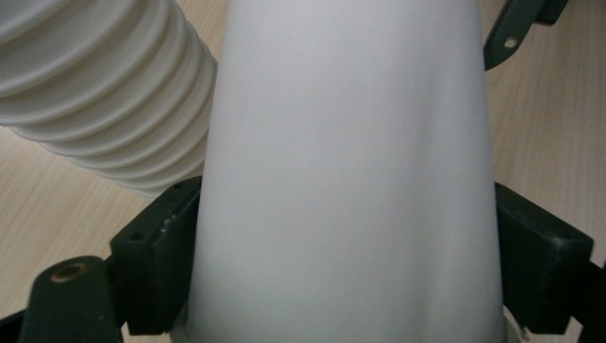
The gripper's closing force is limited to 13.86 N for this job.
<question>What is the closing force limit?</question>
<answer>13.86 N</answer>
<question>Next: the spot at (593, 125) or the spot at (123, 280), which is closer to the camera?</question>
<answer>the spot at (123, 280)</answer>
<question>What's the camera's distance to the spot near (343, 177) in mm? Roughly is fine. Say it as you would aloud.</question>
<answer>fifty-nine millimetres</answer>
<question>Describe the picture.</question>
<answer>A smooth, pale grey-white object fills the middle between dark gripper jaws, with a ribbed white object at the upper left and a light wood-grain surface behind.</answer>
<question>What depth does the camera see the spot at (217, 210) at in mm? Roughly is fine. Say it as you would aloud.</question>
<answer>sixty-seven millimetres</answer>
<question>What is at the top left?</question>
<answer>It is a white, ribbed, rounded object that looks like a corrugated hose or a ridged container.</answer>
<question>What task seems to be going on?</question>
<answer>The gripper seems to be grasping or closing in on an object between its jaws.</answer>
